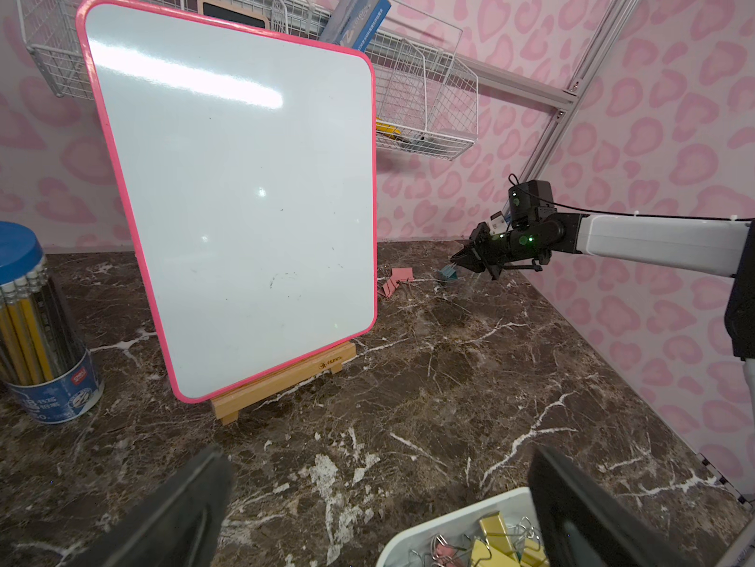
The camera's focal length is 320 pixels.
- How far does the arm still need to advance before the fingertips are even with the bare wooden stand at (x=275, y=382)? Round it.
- approx. 23 cm
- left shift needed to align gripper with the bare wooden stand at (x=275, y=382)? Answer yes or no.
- yes
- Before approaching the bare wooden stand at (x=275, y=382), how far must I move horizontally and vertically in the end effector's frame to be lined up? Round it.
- left 13 cm, down 19 cm
